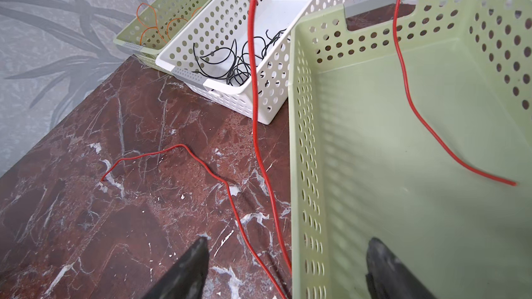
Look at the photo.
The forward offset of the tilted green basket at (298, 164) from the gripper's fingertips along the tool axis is 77mm.
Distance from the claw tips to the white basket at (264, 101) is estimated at 200mm.
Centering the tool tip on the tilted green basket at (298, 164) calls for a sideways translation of 12mm to the right.
